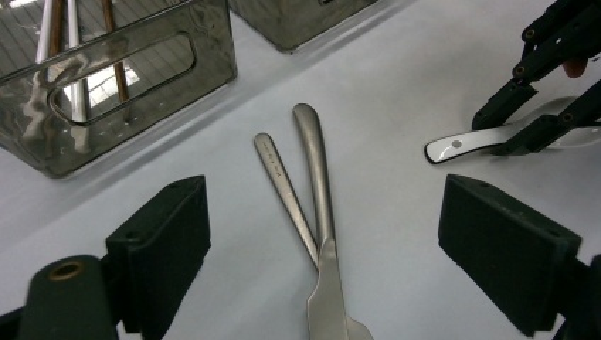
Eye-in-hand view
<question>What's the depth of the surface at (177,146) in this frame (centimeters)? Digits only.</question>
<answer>21.6</answer>
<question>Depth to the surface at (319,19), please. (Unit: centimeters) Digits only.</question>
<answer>25.6</answer>
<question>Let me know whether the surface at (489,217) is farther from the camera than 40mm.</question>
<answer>yes</answer>
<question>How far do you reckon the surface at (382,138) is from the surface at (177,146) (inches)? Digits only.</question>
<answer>5.8</answer>
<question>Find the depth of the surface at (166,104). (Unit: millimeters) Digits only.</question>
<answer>213</answer>
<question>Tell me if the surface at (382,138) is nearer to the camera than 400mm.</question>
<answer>yes</answer>
